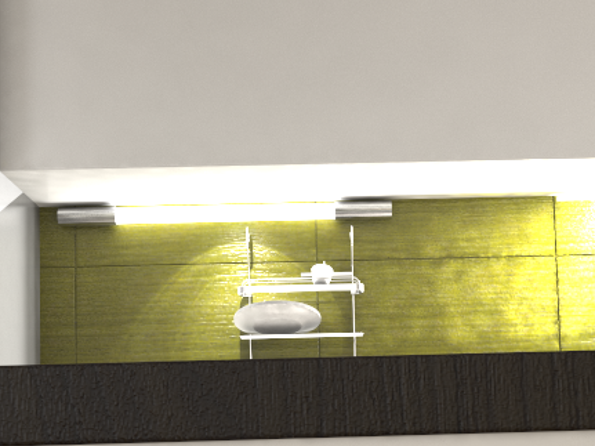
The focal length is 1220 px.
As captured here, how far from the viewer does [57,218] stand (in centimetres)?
269

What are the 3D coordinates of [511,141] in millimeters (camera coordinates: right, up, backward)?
(412, 156, -2363)

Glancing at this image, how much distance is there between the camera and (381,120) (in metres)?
2.38

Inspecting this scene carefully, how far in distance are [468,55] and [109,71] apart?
0.69 meters

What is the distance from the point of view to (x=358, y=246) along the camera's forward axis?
8.75 feet

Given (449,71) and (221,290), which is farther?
(221,290)

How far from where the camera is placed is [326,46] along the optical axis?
241 cm

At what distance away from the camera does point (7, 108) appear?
2.40 metres

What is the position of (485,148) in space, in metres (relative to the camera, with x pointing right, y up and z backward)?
(0.36, 0.14, -2.36)

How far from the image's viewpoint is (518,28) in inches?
94.8

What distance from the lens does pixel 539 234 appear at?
267 cm

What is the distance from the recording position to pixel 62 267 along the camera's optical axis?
2.68 meters

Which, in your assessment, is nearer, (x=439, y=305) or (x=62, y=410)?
(x=62, y=410)

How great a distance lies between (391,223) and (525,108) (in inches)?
17.4

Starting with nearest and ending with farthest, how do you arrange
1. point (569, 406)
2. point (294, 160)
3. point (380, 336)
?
1. point (569, 406)
2. point (294, 160)
3. point (380, 336)

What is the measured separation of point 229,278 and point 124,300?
0.23 metres

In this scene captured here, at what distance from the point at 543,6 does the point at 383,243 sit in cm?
61

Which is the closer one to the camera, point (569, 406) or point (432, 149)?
point (569, 406)

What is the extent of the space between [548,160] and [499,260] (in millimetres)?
354

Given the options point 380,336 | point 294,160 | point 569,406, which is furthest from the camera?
point 380,336

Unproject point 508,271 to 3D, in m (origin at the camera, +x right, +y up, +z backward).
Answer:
(0.46, -0.10, -2.65)

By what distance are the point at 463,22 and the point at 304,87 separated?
0.33m

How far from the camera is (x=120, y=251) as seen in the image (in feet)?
8.78
